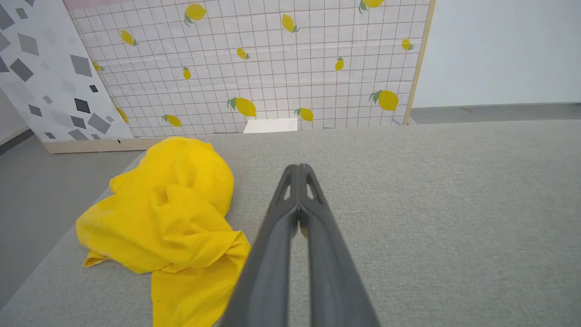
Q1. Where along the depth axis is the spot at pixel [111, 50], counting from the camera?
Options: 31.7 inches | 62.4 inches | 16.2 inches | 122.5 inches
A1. 31.7 inches

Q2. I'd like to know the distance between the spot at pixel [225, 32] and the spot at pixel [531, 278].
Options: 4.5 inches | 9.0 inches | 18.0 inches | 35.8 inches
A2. 35.8 inches

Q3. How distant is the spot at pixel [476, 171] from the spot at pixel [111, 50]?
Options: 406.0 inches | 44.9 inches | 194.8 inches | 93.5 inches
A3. 44.9 inches

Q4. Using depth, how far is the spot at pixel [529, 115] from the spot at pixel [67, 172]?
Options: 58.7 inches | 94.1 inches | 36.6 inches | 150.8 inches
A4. 94.1 inches

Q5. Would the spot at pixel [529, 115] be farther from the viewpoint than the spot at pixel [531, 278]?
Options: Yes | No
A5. Yes

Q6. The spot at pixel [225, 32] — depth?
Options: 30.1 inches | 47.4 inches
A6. 30.1 inches

